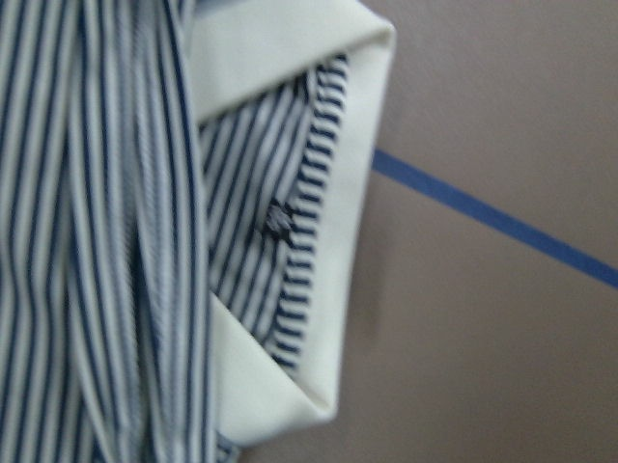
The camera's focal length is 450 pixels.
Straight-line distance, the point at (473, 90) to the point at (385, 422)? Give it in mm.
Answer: 162 millimeters.
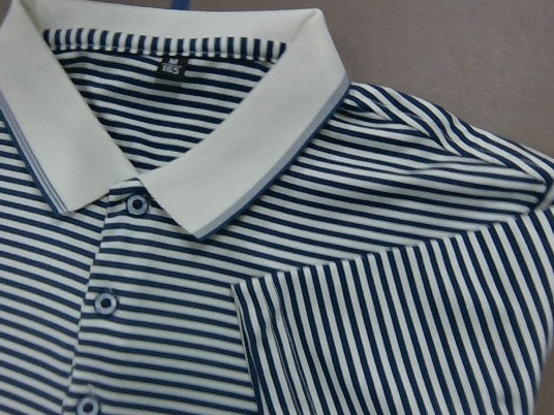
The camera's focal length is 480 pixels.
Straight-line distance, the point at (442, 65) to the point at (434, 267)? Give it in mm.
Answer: 107 millimeters.
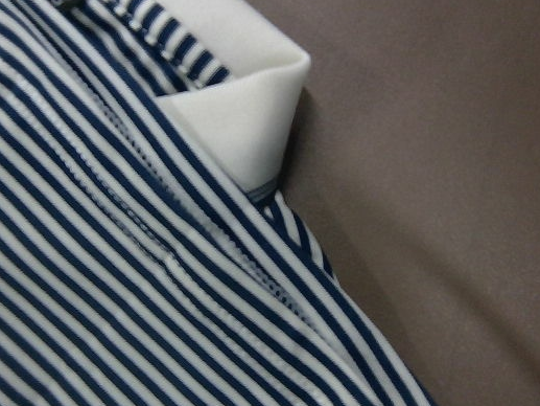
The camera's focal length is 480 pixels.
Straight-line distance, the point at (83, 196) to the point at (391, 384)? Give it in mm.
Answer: 108 millimeters.
